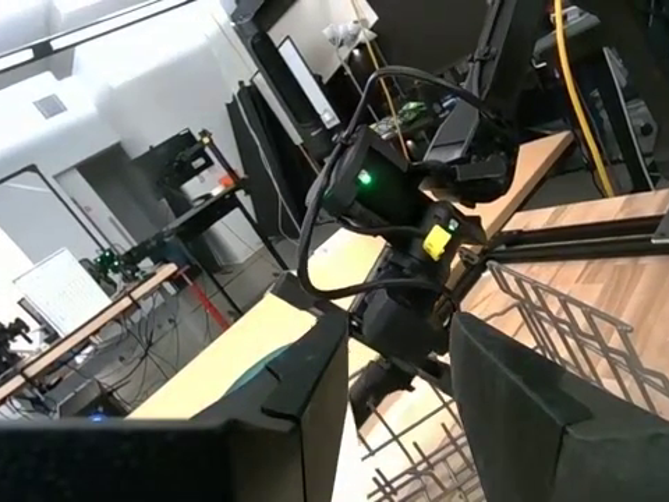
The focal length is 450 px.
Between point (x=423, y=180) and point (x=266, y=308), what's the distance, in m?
1.054 m
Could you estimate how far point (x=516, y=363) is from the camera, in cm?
7.7 cm
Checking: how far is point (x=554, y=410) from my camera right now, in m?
0.064 m
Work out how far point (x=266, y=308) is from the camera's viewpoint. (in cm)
135.8 cm
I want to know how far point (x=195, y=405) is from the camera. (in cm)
101.2 cm
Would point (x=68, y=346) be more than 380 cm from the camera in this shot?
nope
